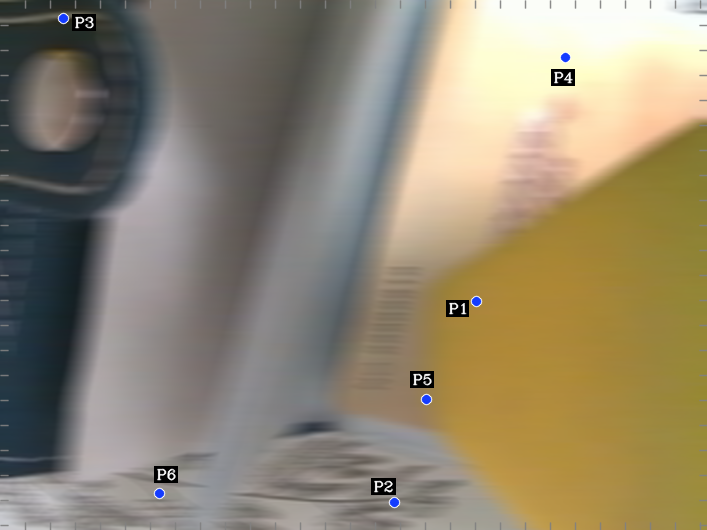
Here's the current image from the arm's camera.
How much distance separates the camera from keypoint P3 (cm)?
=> 6.5
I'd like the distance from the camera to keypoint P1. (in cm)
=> 6.4
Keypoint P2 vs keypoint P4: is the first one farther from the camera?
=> Yep
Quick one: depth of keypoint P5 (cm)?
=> 14.5
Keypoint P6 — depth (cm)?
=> 14.2
